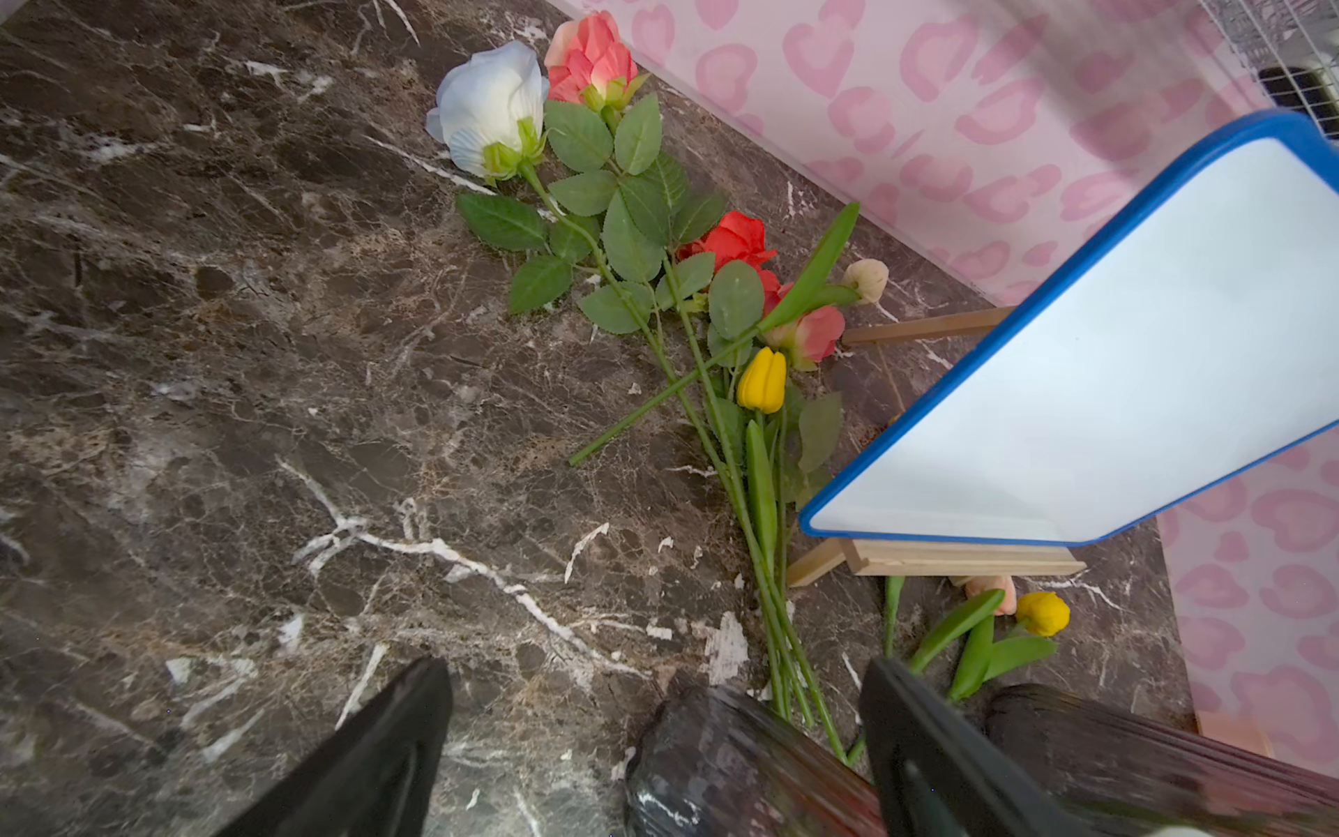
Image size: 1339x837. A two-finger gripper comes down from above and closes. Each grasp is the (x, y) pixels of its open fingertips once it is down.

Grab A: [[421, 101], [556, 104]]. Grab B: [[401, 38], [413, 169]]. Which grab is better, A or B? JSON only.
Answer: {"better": "A", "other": "misses"}

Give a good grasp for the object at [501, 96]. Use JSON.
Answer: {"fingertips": [[418, 99], [560, 109]]}

